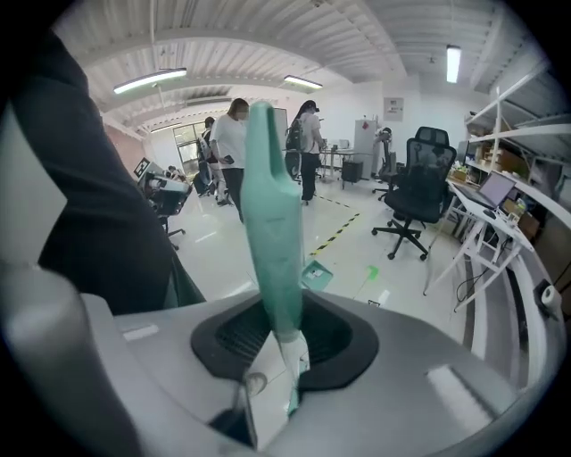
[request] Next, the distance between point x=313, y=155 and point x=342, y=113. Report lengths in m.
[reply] Roughly 2.74 m in a straight line.
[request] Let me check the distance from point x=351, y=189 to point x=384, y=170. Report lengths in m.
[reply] Somewhere around 0.85 m.
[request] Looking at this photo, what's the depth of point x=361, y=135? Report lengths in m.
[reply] Depth: 2.77 m.
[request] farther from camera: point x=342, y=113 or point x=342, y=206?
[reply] I think point x=342, y=113.
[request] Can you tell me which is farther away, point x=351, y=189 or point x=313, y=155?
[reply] Point x=351, y=189 is the more distant one.
